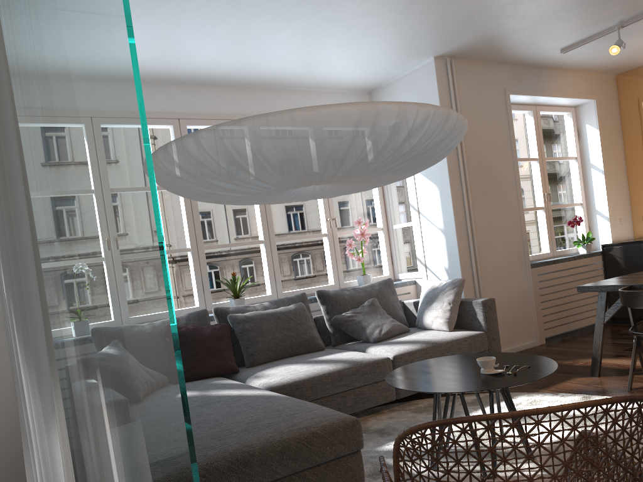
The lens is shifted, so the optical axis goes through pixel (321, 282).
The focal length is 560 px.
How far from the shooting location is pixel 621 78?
6.37 meters

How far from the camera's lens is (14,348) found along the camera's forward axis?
64.3 inches

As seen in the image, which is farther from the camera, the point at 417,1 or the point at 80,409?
the point at 417,1

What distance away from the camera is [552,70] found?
5811 mm

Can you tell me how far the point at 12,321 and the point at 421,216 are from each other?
4238 millimetres

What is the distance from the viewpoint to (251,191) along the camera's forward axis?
2.34 meters

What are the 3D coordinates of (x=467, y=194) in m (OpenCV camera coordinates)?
(1.34, -0.81, 5.09)

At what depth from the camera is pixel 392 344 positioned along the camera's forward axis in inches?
163

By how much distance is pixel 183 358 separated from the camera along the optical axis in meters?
3.77

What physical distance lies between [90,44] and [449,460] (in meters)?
2.56

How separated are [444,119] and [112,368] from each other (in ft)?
5.07

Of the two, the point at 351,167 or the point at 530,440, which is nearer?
the point at 351,167

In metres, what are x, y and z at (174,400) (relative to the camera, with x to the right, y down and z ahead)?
(-0.21, 0.17, 0.79)

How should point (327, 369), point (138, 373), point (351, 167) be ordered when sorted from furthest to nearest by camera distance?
1. point (327, 369)
2. point (351, 167)
3. point (138, 373)

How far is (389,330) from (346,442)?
2.02 m

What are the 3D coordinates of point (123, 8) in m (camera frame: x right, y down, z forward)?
(-0.27, -0.37, 0.74)

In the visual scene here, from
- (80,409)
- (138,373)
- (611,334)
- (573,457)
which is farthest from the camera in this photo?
(611,334)

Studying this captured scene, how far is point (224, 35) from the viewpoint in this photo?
391cm

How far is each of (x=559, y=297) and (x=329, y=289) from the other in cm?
243

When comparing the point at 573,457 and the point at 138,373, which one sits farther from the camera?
the point at 573,457

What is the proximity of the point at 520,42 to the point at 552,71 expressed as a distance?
1.15m

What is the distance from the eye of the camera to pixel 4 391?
3.13m

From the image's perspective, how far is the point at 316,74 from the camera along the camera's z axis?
500 centimetres
